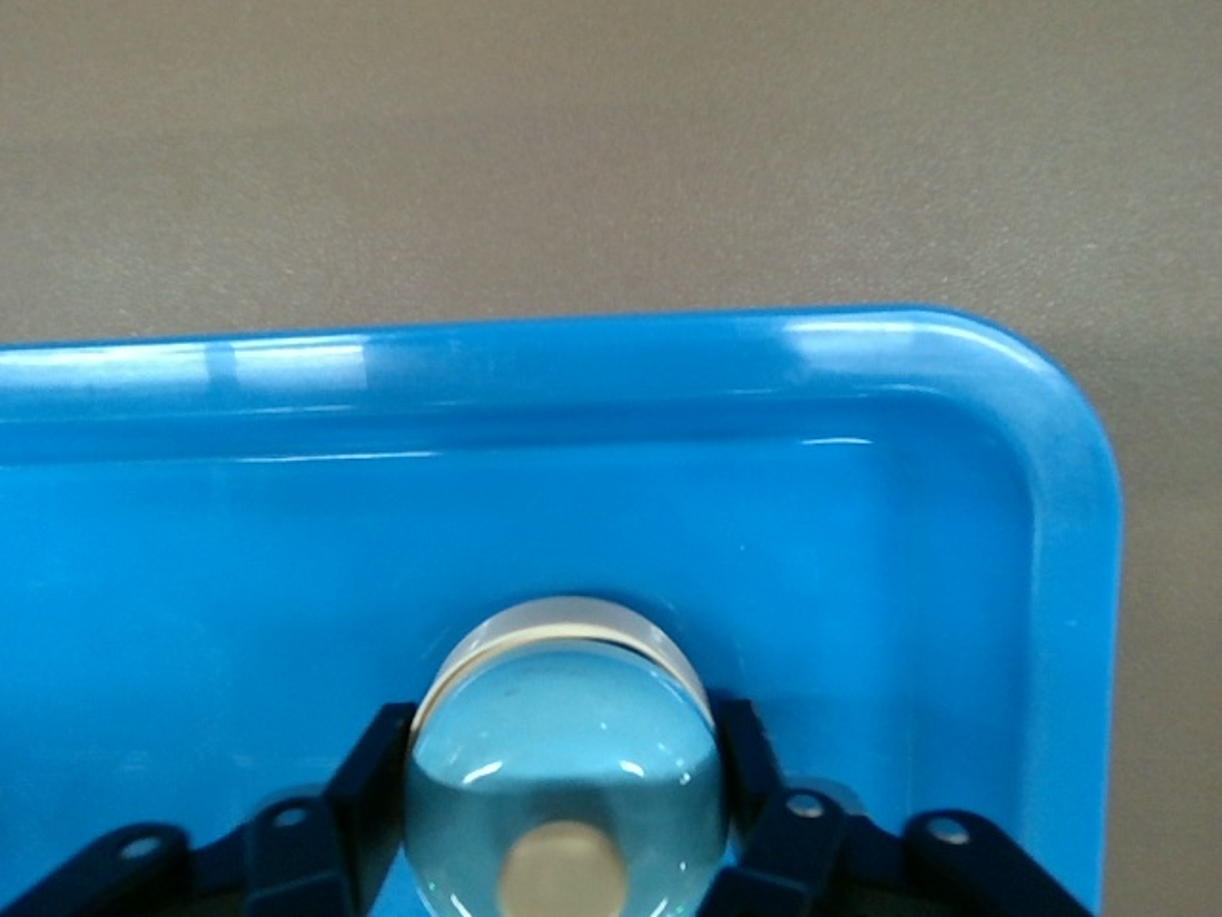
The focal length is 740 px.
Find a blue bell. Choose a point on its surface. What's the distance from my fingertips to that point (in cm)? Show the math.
Where the fingertips would meet: pixel (566, 730), depth ≈ 16.4 cm
Blue bell: pixel (568, 767), depth ≈ 11.7 cm
Ahead = object depth - fingertip depth = 11.7 - 16.4 = -4.7 cm
Right of the fingertips ≈ 0.3 cm
Down from the fingertips ≈ -1.1 cm
Distance = √(ahead² + right² + down²) = √((-4.7)² + 0.3² + (-1.1)²) = 4.8 cm
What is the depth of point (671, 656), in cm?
14.6
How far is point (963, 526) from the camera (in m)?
0.14
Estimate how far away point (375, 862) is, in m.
0.13
